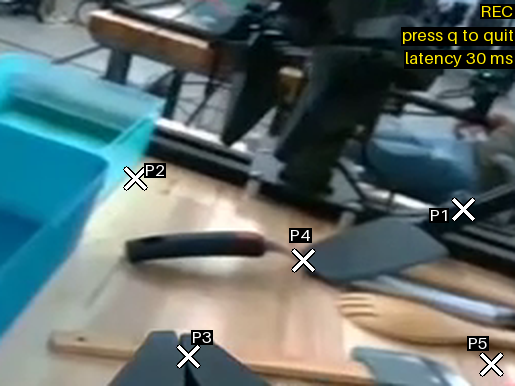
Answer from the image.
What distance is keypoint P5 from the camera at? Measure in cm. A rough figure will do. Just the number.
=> 55
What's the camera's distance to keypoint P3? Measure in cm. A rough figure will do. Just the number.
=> 9
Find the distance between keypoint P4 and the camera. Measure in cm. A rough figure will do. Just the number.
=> 61
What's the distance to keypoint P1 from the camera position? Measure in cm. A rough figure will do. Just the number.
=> 76
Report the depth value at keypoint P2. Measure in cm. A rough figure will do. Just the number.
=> 68
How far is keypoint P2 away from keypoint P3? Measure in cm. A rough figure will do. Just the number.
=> 59
